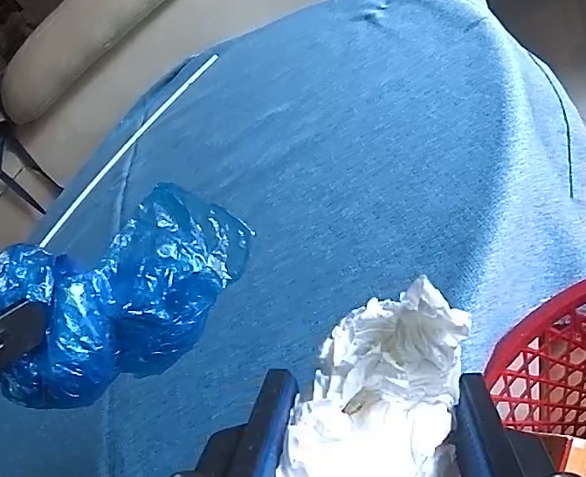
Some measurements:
**Can you tell how far the surface at 312,333 is from the camera?
Options: 0.576 meters | 0.306 meters**
0.306 meters

**Camera distance of the surface at 1,212?
Options: 3.230 meters | 1.032 meters | 1.825 meters**
1.032 meters

**Which one is deeper in the image, the surface at 314,458 or the surface at 61,417?
Options: the surface at 314,458 | the surface at 61,417**
the surface at 61,417

**distance camera the surface at 417,39
Options: 0.473 meters | 0.853 meters | 0.262 meters**
0.473 meters

**In this image, which is closer: the surface at 279,415 or the surface at 557,48?
Options: the surface at 279,415 | the surface at 557,48**
the surface at 279,415

**Find the distance between the surface at 1,212 and the surface at 312,333.
Options: 0.605 meters | 1.571 meters | 0.375 meters | 0.974 meters**
0.974 meters

